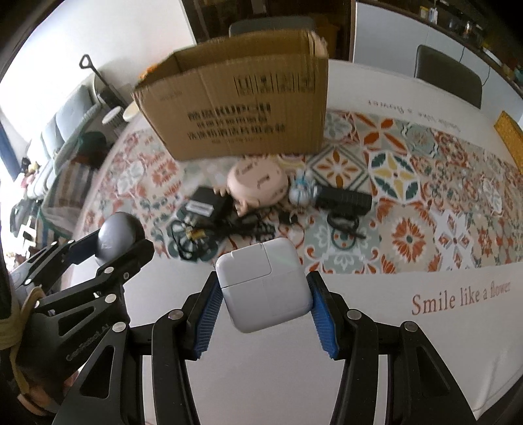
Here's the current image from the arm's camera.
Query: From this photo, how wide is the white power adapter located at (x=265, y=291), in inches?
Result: About 1.7 in, judging by the image.
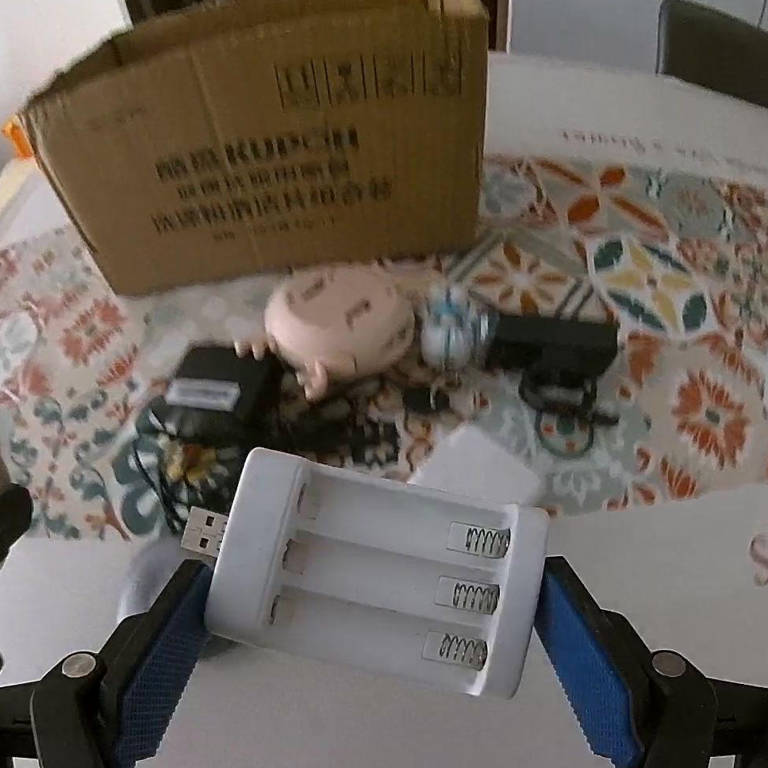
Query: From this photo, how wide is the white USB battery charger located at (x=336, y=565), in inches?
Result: About 1.7 in, judging by the image.
